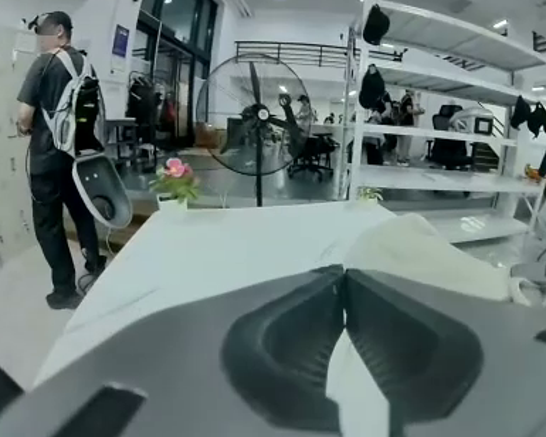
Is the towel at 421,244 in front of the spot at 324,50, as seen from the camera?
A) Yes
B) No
A) Yes
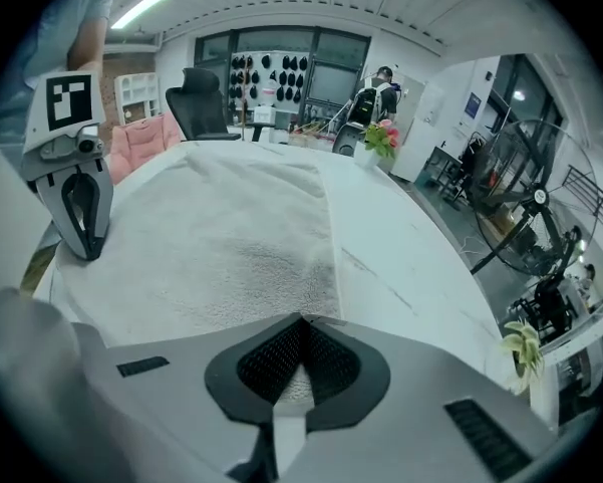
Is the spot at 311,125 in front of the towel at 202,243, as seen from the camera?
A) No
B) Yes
A) No
